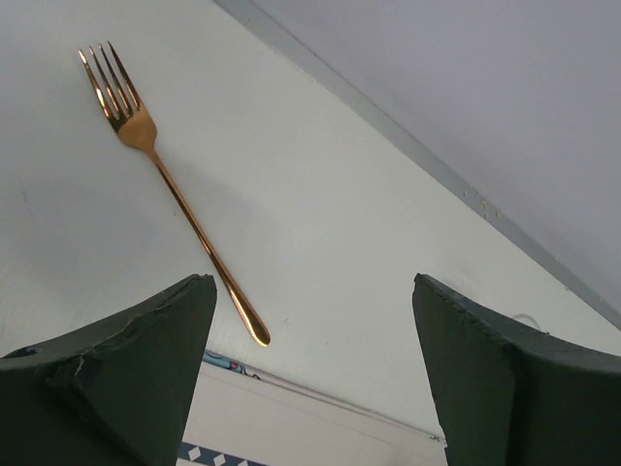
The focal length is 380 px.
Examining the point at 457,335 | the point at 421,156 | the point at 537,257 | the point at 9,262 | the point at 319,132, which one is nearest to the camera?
the point at 457,335

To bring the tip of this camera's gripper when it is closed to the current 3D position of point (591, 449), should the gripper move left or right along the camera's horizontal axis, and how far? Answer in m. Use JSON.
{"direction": "right", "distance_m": 0.043}

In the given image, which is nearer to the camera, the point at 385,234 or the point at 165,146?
the point at 165,146

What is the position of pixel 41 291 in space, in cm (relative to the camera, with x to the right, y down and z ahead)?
(-15.0, 3.0, 20.9)

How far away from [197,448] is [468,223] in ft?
1.023

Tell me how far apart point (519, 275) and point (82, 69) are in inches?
17.53

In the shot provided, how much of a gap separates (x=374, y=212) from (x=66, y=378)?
11.17 inches

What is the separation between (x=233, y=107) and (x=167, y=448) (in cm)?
22.3

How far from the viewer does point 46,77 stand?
0.705 ft

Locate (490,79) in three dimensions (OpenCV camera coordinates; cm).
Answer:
(12.2, -10.7, 25.6)

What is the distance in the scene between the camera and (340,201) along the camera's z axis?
31.0cm

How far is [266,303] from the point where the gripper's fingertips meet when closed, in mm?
132

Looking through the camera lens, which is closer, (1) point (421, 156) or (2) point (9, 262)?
(2) point (9, 262)

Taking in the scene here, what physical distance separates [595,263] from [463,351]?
0.446 m

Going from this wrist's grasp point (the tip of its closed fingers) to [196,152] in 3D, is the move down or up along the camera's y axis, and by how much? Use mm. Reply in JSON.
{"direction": "up", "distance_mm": 74}

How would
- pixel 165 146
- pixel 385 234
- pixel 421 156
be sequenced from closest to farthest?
pixel 165 146, pixel 385 234, pixel 421 156

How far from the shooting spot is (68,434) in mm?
66

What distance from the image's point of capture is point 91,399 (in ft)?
0.230

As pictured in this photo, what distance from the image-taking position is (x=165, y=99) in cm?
24.7

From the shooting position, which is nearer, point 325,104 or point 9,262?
point 9,262

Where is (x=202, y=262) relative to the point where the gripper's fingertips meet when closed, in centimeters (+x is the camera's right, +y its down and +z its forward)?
(-7.2, -0.1, 10.4)

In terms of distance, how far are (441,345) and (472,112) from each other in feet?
0.764

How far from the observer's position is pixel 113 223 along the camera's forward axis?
0.748 feet

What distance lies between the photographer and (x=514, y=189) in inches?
14.25

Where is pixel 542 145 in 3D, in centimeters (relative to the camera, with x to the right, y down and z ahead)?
(18.0, -7.1, 29.3)

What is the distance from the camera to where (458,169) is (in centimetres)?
36.9

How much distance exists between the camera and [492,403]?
8.3 centimetres
